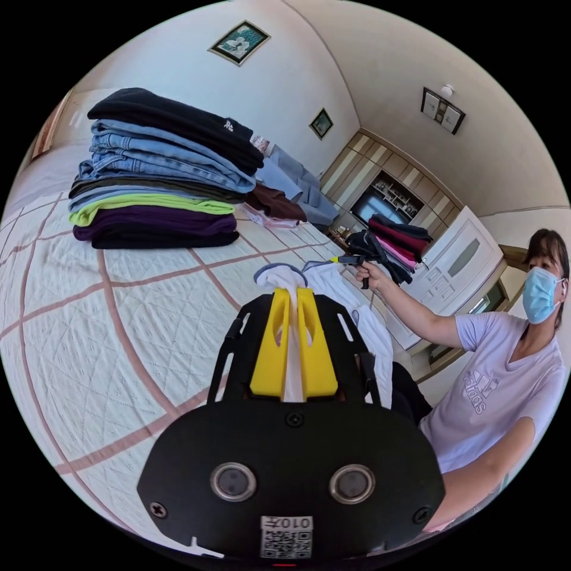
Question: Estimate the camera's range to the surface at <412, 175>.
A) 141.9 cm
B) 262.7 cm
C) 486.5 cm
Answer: B) 262.7 cm

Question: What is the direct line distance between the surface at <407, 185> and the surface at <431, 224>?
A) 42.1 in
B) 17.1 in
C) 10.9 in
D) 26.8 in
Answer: A) 42.1 in

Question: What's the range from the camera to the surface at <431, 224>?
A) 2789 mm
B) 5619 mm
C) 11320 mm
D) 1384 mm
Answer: A) 2789 mm

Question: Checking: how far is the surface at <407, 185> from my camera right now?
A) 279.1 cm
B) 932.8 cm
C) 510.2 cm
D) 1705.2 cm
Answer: A) 279.1 cm

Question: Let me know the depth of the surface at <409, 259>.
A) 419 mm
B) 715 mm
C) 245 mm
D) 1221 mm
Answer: B) 715 mm

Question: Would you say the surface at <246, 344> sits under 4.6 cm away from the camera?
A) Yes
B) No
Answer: B) No

